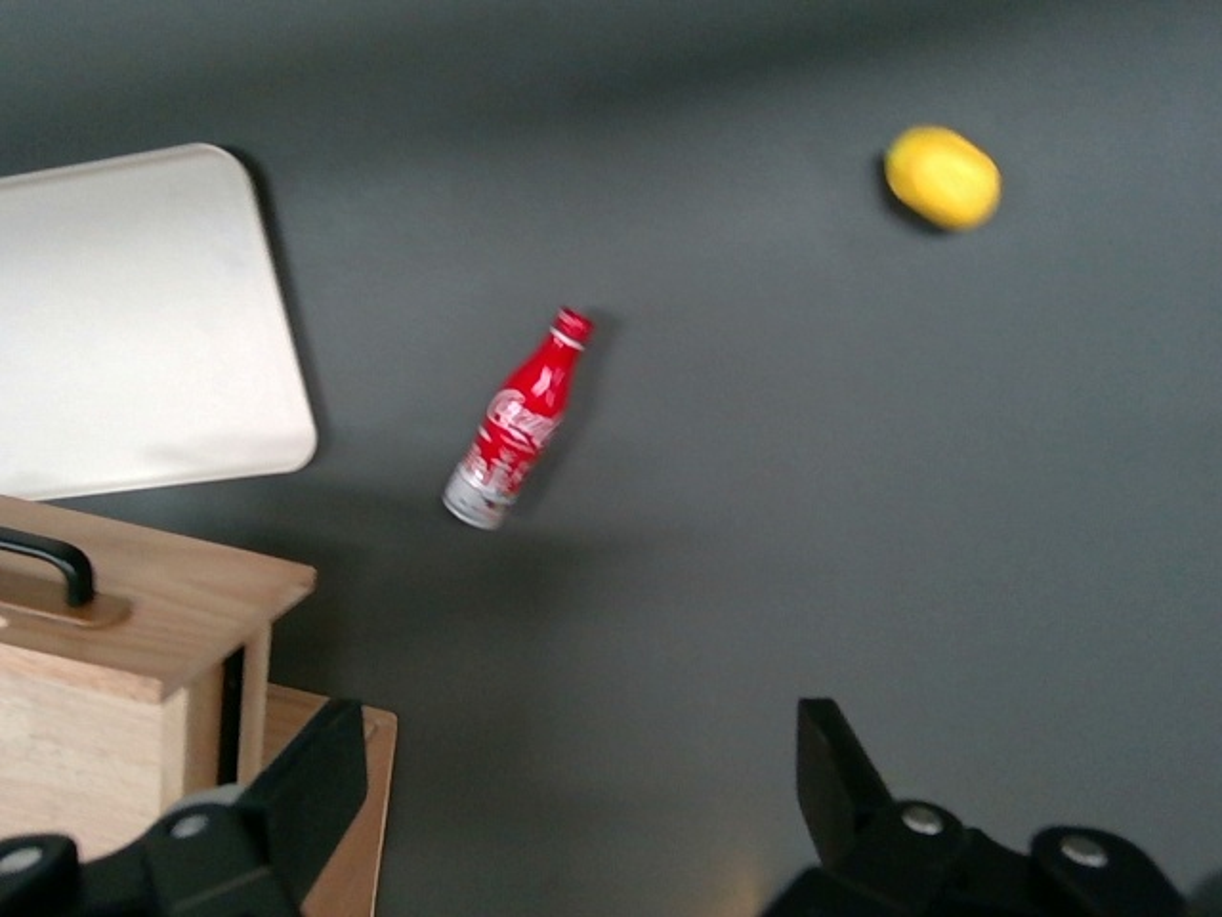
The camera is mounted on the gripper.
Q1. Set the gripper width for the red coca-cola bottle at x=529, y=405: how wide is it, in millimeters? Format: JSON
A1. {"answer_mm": 51}

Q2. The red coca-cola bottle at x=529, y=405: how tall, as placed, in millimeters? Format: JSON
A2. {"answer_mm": 39}

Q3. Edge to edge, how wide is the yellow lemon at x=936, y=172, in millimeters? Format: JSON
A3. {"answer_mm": 56}

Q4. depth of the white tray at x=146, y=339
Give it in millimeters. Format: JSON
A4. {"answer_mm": 595}

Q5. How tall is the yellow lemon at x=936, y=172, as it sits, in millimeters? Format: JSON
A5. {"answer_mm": 25}

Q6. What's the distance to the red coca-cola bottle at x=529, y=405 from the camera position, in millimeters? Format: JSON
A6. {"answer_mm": 549}

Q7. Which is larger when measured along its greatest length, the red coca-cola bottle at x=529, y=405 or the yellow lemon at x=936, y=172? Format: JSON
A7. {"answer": "red coca-cola bottle"}

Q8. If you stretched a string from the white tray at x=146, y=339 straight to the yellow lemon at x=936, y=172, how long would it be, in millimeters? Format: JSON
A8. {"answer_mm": 620}

